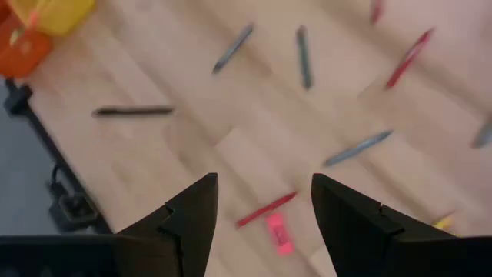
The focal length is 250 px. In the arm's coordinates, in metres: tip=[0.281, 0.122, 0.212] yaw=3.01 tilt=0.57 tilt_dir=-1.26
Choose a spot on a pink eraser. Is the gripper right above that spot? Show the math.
Pink eraser: pixel (277, 229)
Spot straight below the gripper: (296, 179)
Offset right in the image ≈ -0.025 m
Offset up in the image ≈ -0.064 m
Image right, in the arm's axes = (cos(yaw), sin(yaw)) = (cos(3.01), sin(3.01)) = (-0.991, 0.131)
Image up, in the arm's axes = (-sin(yaw), cos(yaw)) = (-0.131, -0.991)
Move = offset right · image right + offset up · image up = -0.025 · (-0.991, 0.131) + (-0.064) · (-0.131, -0.991) = (0.033, 0.060) m
New position = tip + move = (0.281, 0.122) + (0.033, 0.060) = (0.314, 0.182) m
Length of the move = √(0.033² + 0.060²) = 0.068 m
Lined up (within 0.02 m)? 0.068 ≥ 0.02, so no
